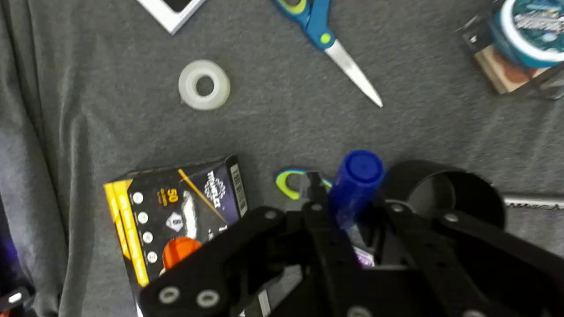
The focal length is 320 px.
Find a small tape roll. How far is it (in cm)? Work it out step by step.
Position in the image: (202, 68)
Endpoints: (178, 85), (230, 85)
Span in pixels = 230 - 178 = 52 px
Physical span ≈ 5.6 cm
Distance from the camera = focal length · physical span / span in pixels = 320 · 5.6 / 52 = 34.5 cm
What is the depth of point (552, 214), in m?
0.35
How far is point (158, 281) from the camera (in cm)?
8.9
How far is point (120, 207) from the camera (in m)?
0.33
